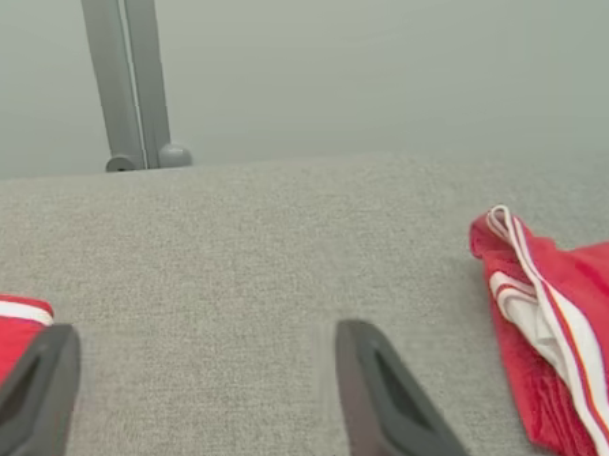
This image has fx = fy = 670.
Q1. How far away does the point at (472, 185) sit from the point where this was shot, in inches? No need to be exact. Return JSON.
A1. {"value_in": 17}

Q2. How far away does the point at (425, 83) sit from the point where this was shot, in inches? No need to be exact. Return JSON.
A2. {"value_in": 28}

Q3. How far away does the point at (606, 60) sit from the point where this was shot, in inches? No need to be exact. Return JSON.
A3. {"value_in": 29}

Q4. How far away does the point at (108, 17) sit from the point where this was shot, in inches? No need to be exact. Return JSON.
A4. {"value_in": 25}

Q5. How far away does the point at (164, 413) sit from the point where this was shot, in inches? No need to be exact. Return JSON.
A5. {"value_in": 11}

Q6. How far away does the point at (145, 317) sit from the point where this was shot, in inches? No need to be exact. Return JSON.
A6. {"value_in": 12}

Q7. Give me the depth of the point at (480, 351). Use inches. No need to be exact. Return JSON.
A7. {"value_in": 12}

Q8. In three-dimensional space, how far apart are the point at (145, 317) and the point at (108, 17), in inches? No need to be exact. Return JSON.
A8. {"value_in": 17}

